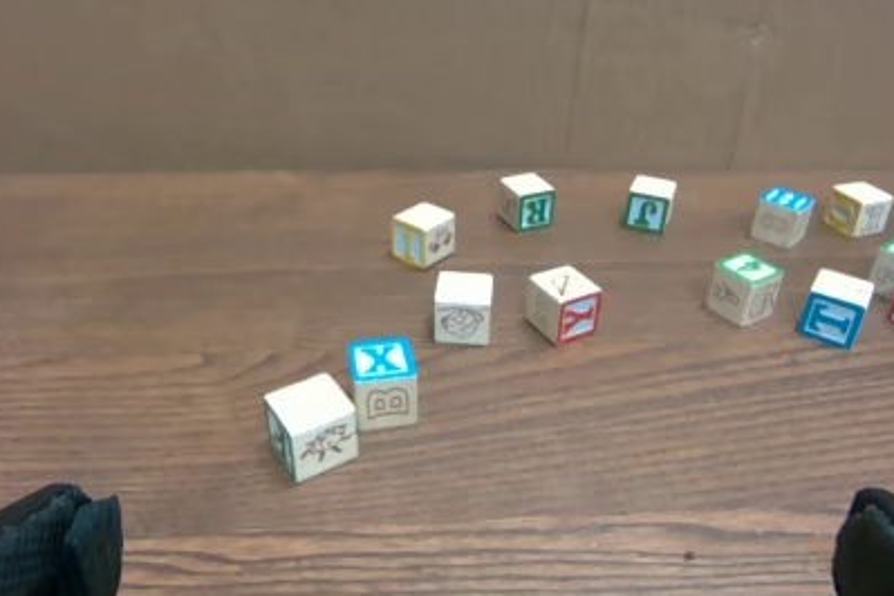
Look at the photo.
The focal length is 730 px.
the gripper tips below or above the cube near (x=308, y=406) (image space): below
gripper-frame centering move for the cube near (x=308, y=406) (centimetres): left: 6.2, down: 11.9
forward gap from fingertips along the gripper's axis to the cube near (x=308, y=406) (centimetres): 18.7
